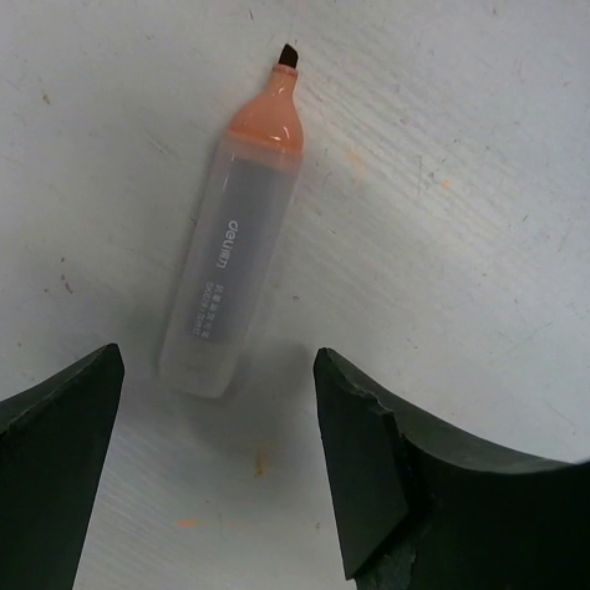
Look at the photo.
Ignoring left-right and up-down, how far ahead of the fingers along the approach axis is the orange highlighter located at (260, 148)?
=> 3.4 cm.
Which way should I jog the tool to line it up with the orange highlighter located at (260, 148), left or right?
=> Right.
